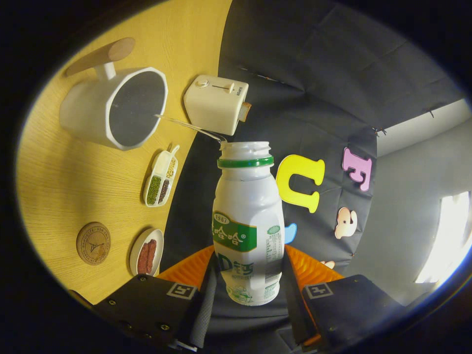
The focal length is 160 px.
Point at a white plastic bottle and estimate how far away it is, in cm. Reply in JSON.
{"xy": [247, 215], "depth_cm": 9.9}
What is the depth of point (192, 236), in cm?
75.7
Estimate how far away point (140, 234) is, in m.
0.38
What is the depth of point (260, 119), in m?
0.97
